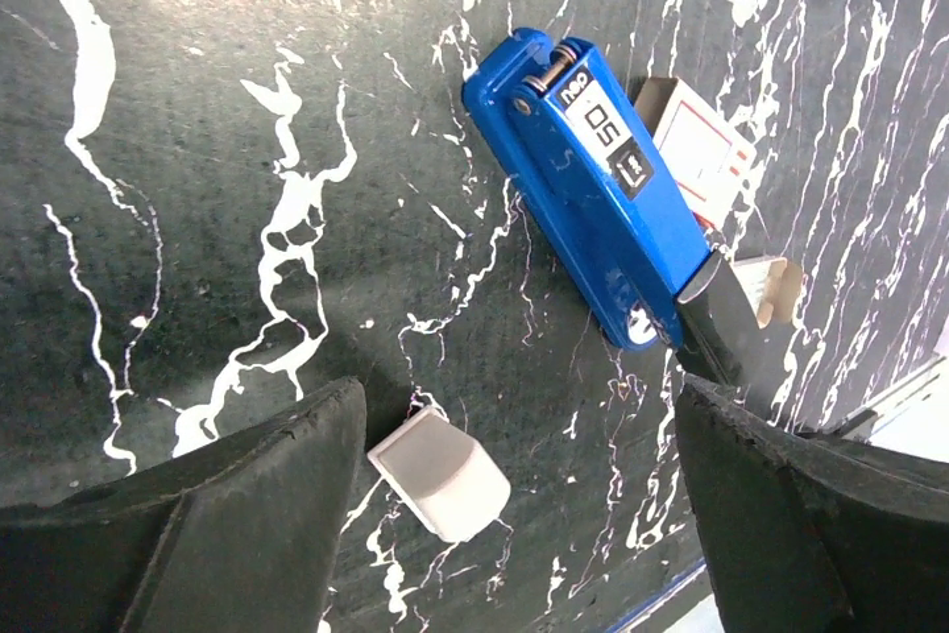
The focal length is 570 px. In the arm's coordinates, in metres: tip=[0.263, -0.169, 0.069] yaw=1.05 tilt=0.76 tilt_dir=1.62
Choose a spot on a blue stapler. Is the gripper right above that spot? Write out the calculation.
Blue stapler: at (563, 131)
Spot straight below the gripper: (413, 312)
Gap right in the image: about 0.033 m
Gap up in the image: about 0.058 m
Image right, in the arm's axes = (cos(yaw), sin(yaw)) = (cos(1.05), sin(1.05)) = (0.498, 0.867)
Image up, in the arm's axes = (-sin(yaw), cos(yaw)) = (-0.867, 0.498)
Move = gap right * image right + gap up * image up = 0.033 * (0.498, 0.867) + 0.058 * (-0.867, 0.498) = (-0.034, 0.057) m
New position = tip + move = (0.263, -0.169) + (-0.034, 0.057) = (0.229, -0.112) m
Length of the move = sqrt((-0.034)^2 + 0.057^2) = 0.066 m
Lined up (within 0.02 m)? 0.066 >= 0.02, so no
